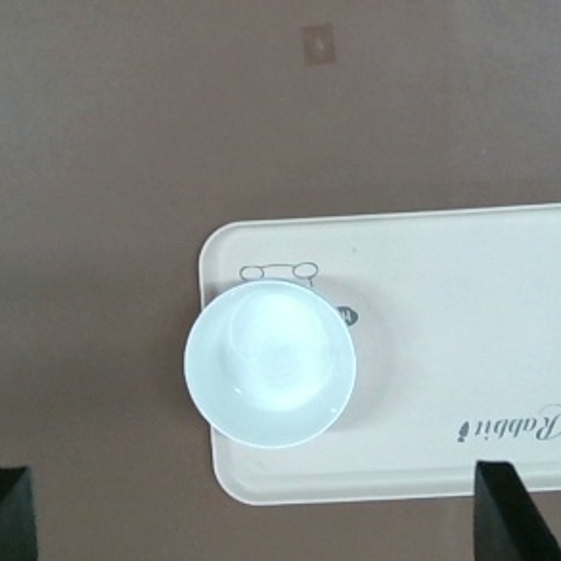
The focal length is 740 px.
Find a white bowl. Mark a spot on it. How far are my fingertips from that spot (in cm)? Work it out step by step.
Where the fingertips would meet: at (258, 478), depth ≈ 16.4 cm
White bowl: at (270, 366), depth ≈ 55.5 cm
Ahead = object depth − fingertip depth = 55.5 − 16.4 = 39.1 cm
Right of the fingertips ≈ -1.5 cm
Down from the fingertips ≈ 6.4 cm
Total distance = √(ahead² + right² + down²) = √(39.1² + (-1.5)² + 6.4²) = 39.6 cm
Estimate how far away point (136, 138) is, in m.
0.565
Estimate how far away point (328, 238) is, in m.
0.565
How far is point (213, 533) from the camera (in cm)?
58.4
